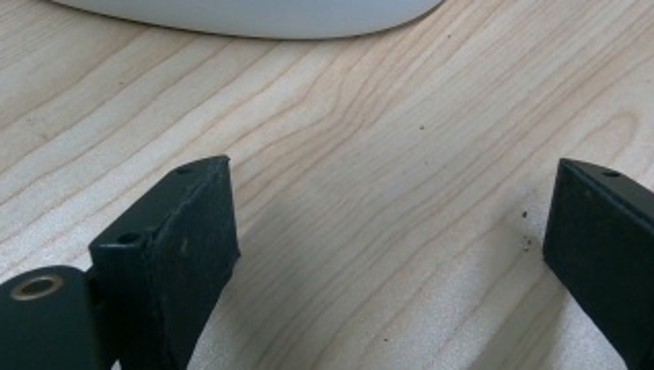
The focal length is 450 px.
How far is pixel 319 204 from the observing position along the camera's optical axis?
0.359ft

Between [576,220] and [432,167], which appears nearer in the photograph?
[576,220]

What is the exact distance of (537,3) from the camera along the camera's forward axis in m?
0.136

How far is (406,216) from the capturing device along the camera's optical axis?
106mm

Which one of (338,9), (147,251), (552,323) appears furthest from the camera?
(338,9)

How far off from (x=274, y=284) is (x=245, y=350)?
15 mm

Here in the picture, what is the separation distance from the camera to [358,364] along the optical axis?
0.302 feet

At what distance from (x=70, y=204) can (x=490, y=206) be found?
0.337 feet

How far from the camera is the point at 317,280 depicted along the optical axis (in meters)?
0.101

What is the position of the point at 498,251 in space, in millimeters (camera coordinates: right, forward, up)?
(40, 101, -16)

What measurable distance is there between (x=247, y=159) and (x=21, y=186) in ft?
0.185

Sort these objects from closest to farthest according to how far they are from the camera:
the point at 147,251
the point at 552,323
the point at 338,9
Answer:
the point at 147,251 → the point at 552,323 → the point at 338,9

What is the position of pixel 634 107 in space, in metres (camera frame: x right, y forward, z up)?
(0.085, 0.117, 0.021)

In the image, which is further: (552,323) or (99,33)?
(99,33)

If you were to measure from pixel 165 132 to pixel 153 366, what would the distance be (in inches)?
2.70

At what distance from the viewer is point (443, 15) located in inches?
5.33

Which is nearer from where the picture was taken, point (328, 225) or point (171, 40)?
point (328, 225)

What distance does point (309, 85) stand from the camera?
0.414 ft

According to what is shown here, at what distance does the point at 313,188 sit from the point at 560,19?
9.3 centimetres

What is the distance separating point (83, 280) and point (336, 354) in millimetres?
51

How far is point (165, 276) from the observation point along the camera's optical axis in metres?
0.068

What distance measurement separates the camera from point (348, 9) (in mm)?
121

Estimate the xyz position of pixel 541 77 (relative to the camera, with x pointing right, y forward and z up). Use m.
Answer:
(0.061, 0.123, 0.031)
